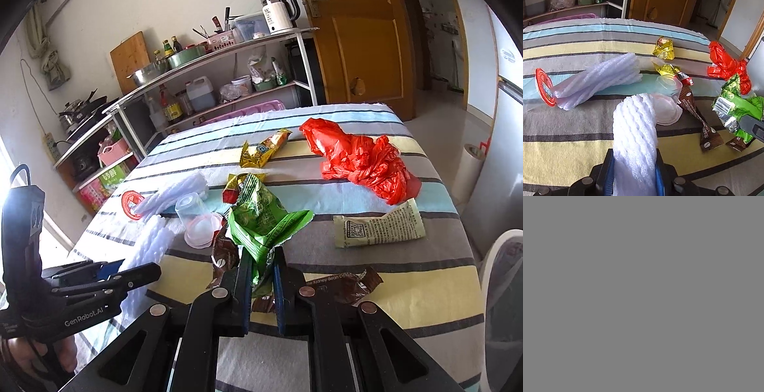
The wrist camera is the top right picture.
The photo places point (713, 114) at a depth of one hundred ninety millimetres.
Looking through the camera, point (628, 83) is about one hundred eighty-two millimetres away.
Point (540, 161) lies at a distance from point (746, 90) of about three hundred twenty-nine millimetres.
Between point (628, 83) and point (617, 192), the distance is one hundred twenty-eight millimetres.
